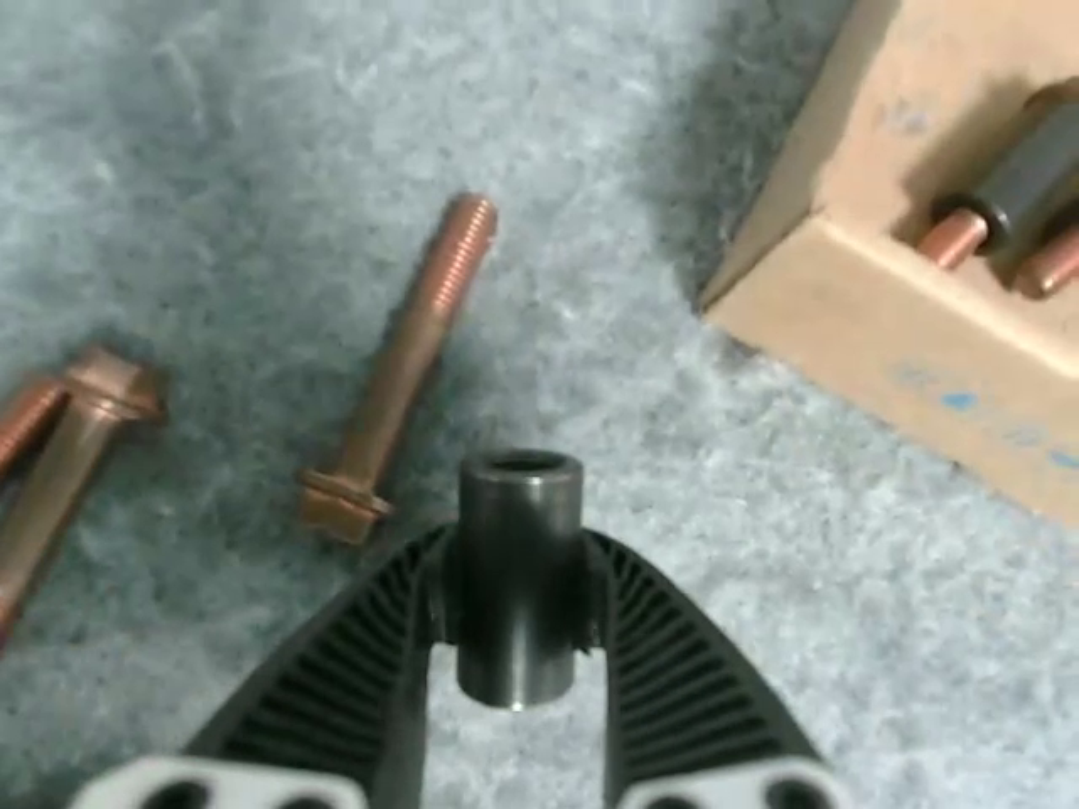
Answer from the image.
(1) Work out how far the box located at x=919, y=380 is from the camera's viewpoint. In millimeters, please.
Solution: It's about 139 mm away.
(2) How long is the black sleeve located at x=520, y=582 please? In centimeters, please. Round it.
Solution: My estimate is 4 cm.
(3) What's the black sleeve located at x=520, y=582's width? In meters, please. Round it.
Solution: I'd say 0.02 m.
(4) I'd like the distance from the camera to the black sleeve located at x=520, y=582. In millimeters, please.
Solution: Somewhere near 110 mm.
